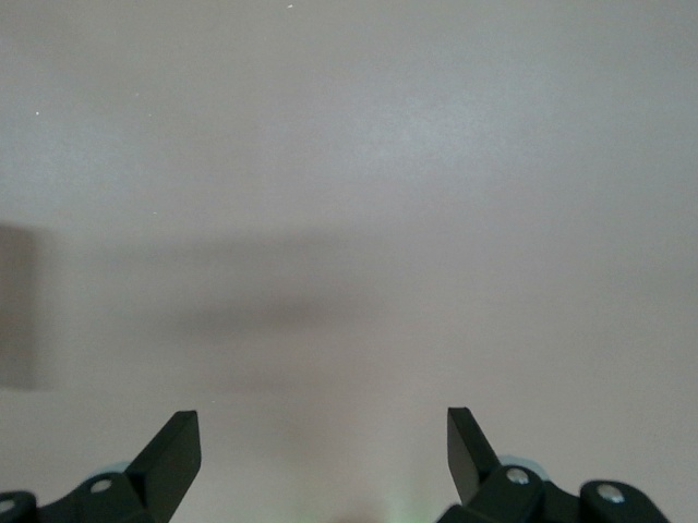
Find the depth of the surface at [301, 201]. 57.7 cm
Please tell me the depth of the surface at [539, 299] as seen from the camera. 59.6 cm
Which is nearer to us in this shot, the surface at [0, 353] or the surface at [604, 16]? the surface at [604, 16]
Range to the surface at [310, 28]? 53.1 cm
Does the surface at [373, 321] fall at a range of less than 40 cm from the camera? nope
